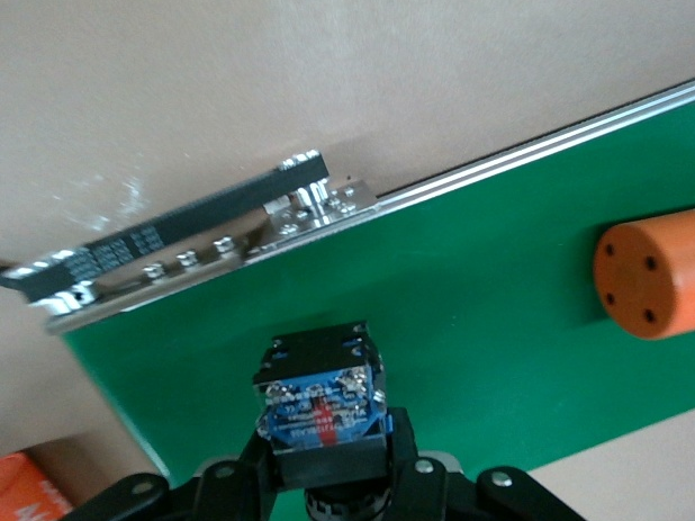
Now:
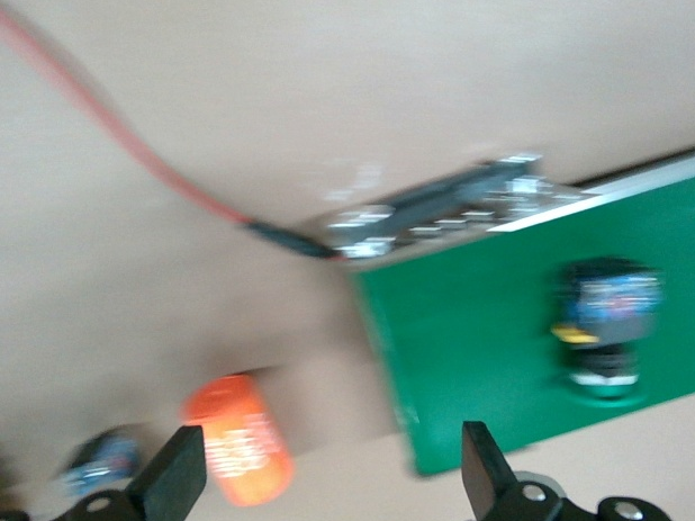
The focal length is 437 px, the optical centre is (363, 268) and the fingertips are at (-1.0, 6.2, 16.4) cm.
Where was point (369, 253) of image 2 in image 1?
[64, 310]
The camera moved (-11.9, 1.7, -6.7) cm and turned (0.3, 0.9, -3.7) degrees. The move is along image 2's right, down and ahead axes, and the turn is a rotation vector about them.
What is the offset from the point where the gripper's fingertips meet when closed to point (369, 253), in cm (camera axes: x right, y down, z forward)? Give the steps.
In image 1: (64, 310)
Lens distortion: small
Corrected for the turn = (64, 310) rotated by (-0.3, -0.9, 3.7) degrees = (51, 293)
Parallax in x = 51 - 369 = -318 px
Pixels from centre = 51 - 363 = -312 px
Depth = (focal length × move right - pixels from centre × move ahead) / parallax = (437 × (-11.9) - (-312) × (-6.7)) / (-318) = (-5200.3 - 2090.4) / (-318) = -7290.7 / (-318) = 22.9 cm
Right of the camera = (x - centre x) × depth / focal length = (369 - 363) × 22.9 / 437 = 0.3 cm
Down from the camera = (y - centre y) × depth / focal length = (253 - 268) × 22.9 / 437 = -0.8 cm
From the fingertips = (right, down, depth) - fingertips = (0.3, -0.8, 22.9) - (-1.0, 6.2, 16.4) = (1.3, -7.0, 6.5) cm
Is that point where the fingertips would close? no
